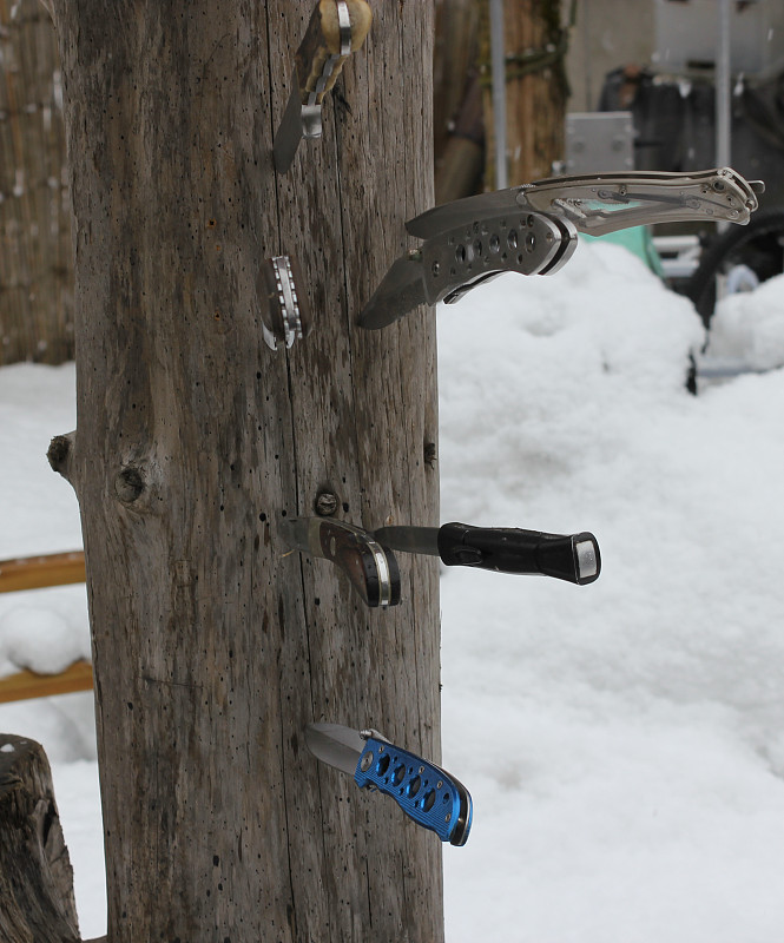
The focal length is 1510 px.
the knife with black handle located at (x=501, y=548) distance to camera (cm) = 103
